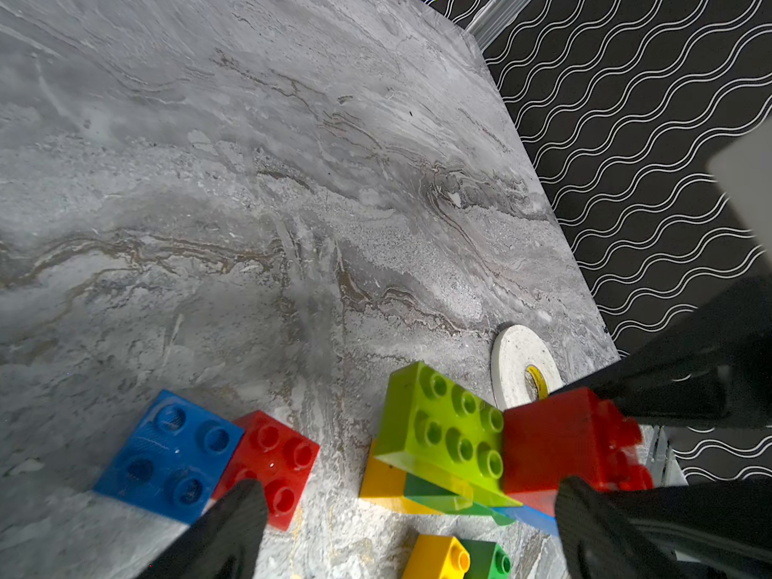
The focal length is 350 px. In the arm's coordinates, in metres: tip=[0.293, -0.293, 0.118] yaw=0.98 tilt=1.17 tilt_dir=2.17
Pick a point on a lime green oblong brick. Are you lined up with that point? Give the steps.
Lime green oblong brick: at (442, 429)
Where the gripper would land if lowered vertically: (301, 511)
Error right in the picture ≈ 0.024 m
Error up in the picture ≈ 0.023 m
Picture right, in the arm's axes = (cos(yaw), sin(yaw)) = (cos(0.98), sin(0.98)) = (0.557, 0.830)
Picture up, in the arm's axes = (-sin(yaw), cos(yaw)) = (-0.830, 0.557)
Move = error right × picture right + error up × picture up = 0.024 × (0.557, 0.830) + 0.023 × (-0.830, 0.557) = (-0.006, 0.033) m
New position = tip + move = (0.293, -0.293) + (-0.006, 0.033) = (0.287, -0.260) m
Distance to move = √((-0.006)² + 0.033²) = 0.034 m
Lined up (within 0.02 m)? 0.034 ≥ 0.02, so no
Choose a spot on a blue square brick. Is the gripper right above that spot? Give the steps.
Blue square brick: at (171, 456)
Where the gripper would land if lowered vertically: (301, 511)
Error right in the picture ≈ -0.048 m
Error up in the picture ≈ 0.014 m
Picture right, in the arm's axes = (cos(yaw), sin(yaw)) = (cos(0.98), sin(0.98)) = (0.557, 0.830)
Picture up, in the arm's axes = (-sin(yaw), cos(yaw)) = (-0.830, 0.557)
Move = error right × picture right + error up × picture up = -0.048 × (0.557, 0.830) + 0.014 × (-0.830, 0.557) = (-0.038, -0.032) m
New position = tip + move = (0.293, -0.293) + (-0.038, -0.032) = (0.255, -0.325) m
Distance to move = √((-0.038)² + (-0.032)²) = 0.050 m
Lined up (within 0.02 m)? 0.050 ≥ 0.02, so no
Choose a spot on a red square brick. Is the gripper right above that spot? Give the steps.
Red square brick: at (271, 461)
Where the gripper would land if lowered vertically: (301, 511)
Error right in the picture ≈ -0.014 m
Error up in the picture ≈ 0.016 m
Picture right, in the arm's axes = (cos(yaw), sin(yaw)) = (cos(0.98), sin(0.98)) = (0.557, 0.830)
Picture up, in the arm's axes = (-sin(yaw), cos(yaw)) = (-0.830, 0.557)
Move = error right × picture right + error up × picture up = -0.014 × (0.557, 0.830) + 0.016 × (-0.830, 0.557) = (-0.021, -0.003) m
New position = tip + move = (0.293, -0.293) + (-0.021, -0.003) = (0.272, -0.296) m
Distance to move = √((-0.021)² + (-0.003)²) = 0.021 m
Lined up (within 0.02 m)? 0.021 ≥ 0.02, so no
